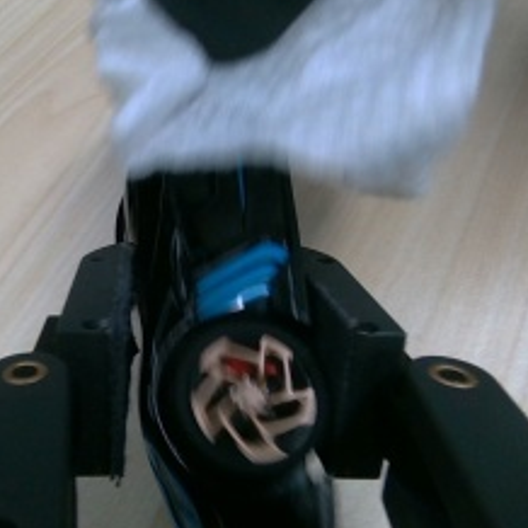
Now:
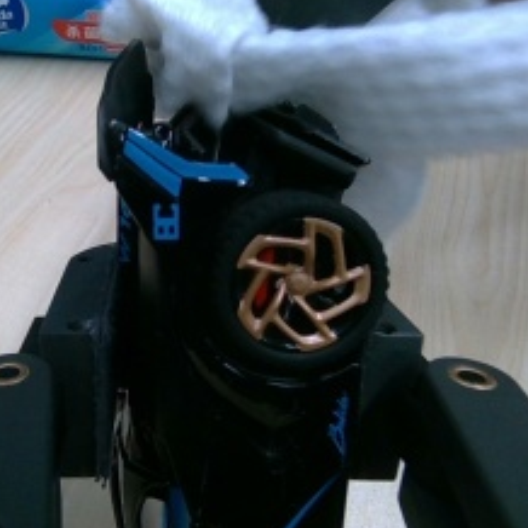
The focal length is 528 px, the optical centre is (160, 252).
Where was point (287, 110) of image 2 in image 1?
moved
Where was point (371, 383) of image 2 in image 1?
on the gripper
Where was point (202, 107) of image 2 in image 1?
moved
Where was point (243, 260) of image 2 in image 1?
moved
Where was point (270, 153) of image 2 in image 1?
moved
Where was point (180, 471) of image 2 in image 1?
on the gripper
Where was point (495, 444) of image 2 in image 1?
on the gripper
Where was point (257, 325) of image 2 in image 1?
moved
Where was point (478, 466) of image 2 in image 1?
on the gripper
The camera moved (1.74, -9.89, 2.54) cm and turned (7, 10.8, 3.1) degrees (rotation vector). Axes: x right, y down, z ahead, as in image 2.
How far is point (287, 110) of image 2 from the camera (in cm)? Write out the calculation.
In image 1: it moved, so can't triangulate
Depth by eye ≈ 6.8 cm
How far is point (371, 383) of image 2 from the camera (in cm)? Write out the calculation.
In image 1: it moves with the camera, so can't triangulate
Depth by eye ≈ 7.3 cm
